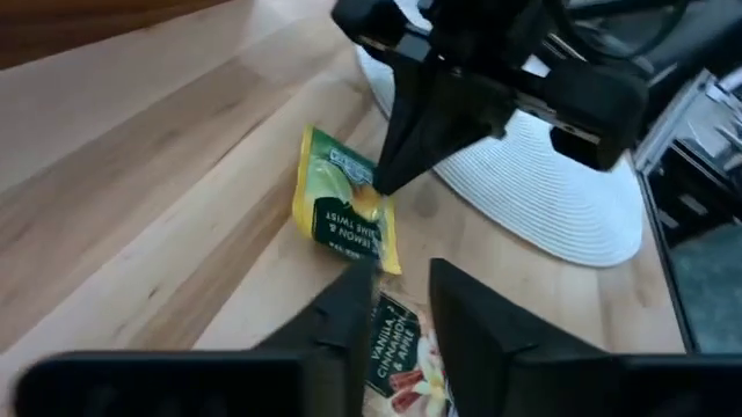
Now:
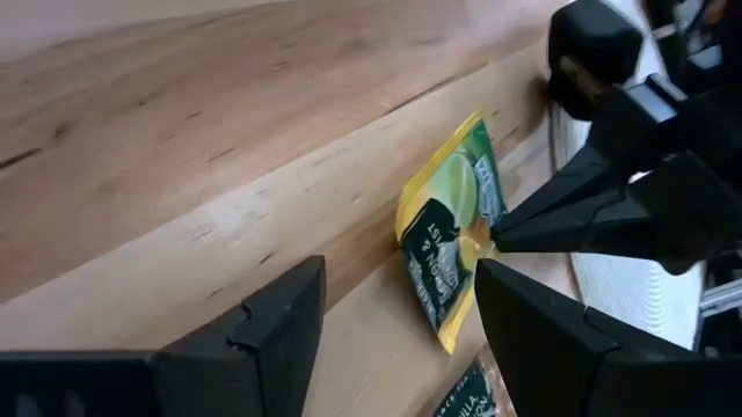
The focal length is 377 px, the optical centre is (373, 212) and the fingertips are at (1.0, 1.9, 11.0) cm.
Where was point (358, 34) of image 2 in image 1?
[166, 130]
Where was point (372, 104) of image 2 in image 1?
[198, 165]
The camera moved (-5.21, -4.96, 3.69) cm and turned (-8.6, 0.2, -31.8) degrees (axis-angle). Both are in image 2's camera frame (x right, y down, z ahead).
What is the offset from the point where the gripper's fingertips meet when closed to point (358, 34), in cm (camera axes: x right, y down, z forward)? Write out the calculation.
Match in image 1: (166, 130)
Lens distortion: small
With the camera's turn undone = (166, 130) rotated by (8.6, -0.2, 31.8) degrees = (246, -36)
Shift in x = 246 - 358 = -112 px
Pixels from centre = 246 - 373 = -127 px
Depth = (focal length * move right - pixels from centre * move ahead) / shift = (377 * (-5.21) - (-127) * 3.69) / (-112) = (-1964.17 - (-468.63)) / (-112) = -1495.54 / (-112) = 13.4 cm
Right of the camera = (x - centre x) * depth / focal length = (358 - 373) * 13.4 / 377 = -0.5 cm
Down from the camera = (y - centre y) * depth / focal length = (34 - 212) * 13.4 / 377 = -6.3 cm
From the fingertips = (right, down, depth) - fingertips = (-0.5, -6.3, 13.4) - (1.0, 1.9, 11.0) = (-1.5, -8.2, 2.4) cm
Between the fingers? no
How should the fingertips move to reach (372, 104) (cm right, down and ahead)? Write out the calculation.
Match in image 1: (198, 165)
Lens distortion: small
With the camera's turn undone = (198, 165) rotated by (8.6, -0.2, 31.8) degrees = (257, 17)
Shift in x = 257 - 372 = -115 px
Pixels from centre = 257 - 373 = -116 px
Depth = (focal length * move right - pixels from centre * move ahead) / shift = (377 * (-5.21) - (-116) * 3.69) / (-115) = (-1964.17 - (-428.04)) / (-115) = -1536.13 / (-115) = 13.4 cm
Right of the camera = (x - centre x) * depth / focal length = (372 - 373) * 13.4 / 377 = 0.0 cm
Down from the camera = (y - centre y) * depth / focal length = (104 - 212) * 13.4 / 377 = -3.8 cm
From the fingertips = (right, down, depth) - fingertips = (0.0, -3.8, 13.4) - (1.0, 1.9, 11.0) = (-1.0, -5.7, 2.4) cm
Between the fingers? no
